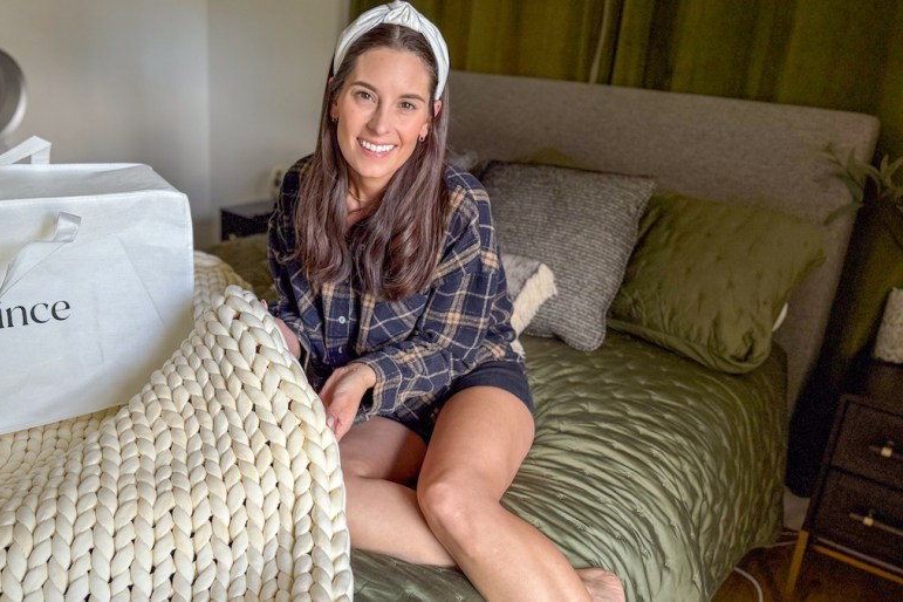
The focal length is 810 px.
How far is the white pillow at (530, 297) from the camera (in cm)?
176.9
